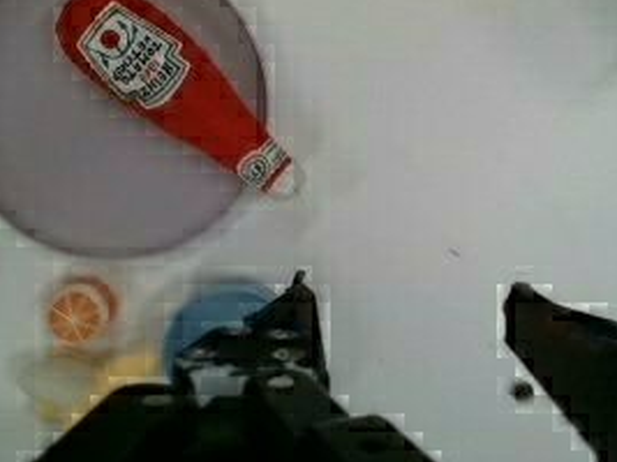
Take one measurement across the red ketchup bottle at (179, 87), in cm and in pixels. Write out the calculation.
True span ~ 21.6 cm
Opposite edges: (70, 0), (299, 183)
Span in pixels = sqrt((299 - 70)**2 + (183 - 0)**2) = 293 px
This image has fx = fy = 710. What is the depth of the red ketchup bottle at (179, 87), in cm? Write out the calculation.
Distance from the camera = focal length * true span / span in pixels = 710 * 21.6 / 293 = 52.3 cm
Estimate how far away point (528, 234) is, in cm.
56.7
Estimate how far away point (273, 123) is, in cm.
56.0
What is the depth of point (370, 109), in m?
0.57
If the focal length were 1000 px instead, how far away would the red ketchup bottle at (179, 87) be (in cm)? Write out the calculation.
Distance from the camera = focal length * true span / span in pixels = 1000 * 21.6 / 293 = 73.7 cm
